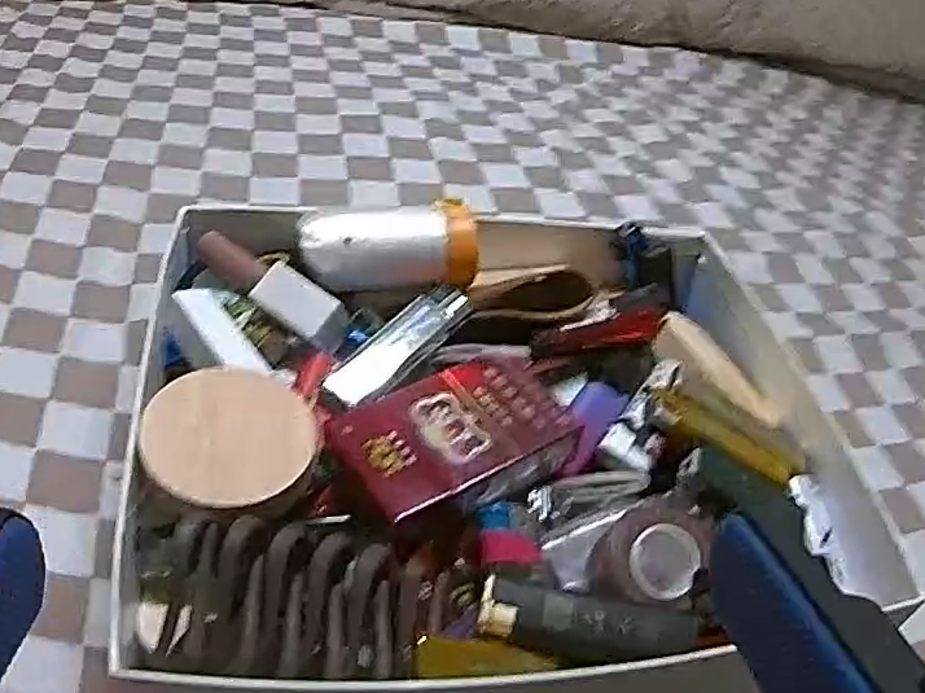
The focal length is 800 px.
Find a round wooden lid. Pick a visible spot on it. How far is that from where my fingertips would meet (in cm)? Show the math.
Where the fingertips would meet: pixel (368, 493), depth ≈ 13.1 cm
Round wooden lid: pixel (223, 435), depth ≈ 28.3 cm
Ahead = object depth − fingertip depth = 28.3 − 13.1 = 15.2 cm
Right of the fingertips ≈ -5.3 cm
Down from the fingertips ≈ 2.0 cm
Total distance = √(ahead² + right² + down²) = √(15.2² + (-5.3)² + 2.0²) = 16.2 cm
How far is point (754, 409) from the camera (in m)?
0.358
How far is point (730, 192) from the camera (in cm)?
71.5
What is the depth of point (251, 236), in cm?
41.1
